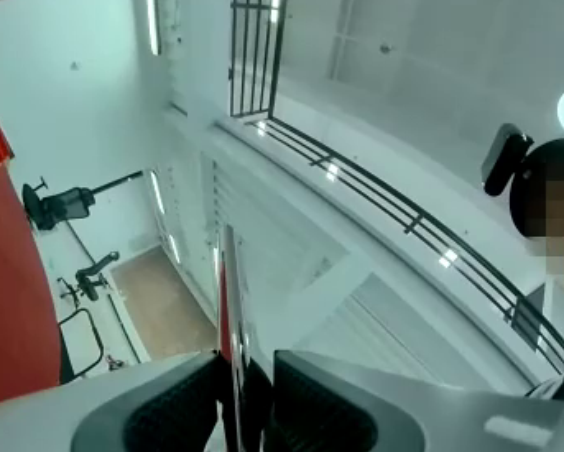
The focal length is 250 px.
The camera's distance to point column 370, row 83 comes out to 4.29 m.
From the camera's viewpoint, the farther of point column 138, row 135 and point column 48, row 161 is point column 138, row 135.
The distance between the lens and point column 305, row 58 is 5.09 m.
Point column 298, row 193 is at a depth of 2.22 m.
From the viewpoint of this photo, point column 51, row 135 is 2.53 m away.
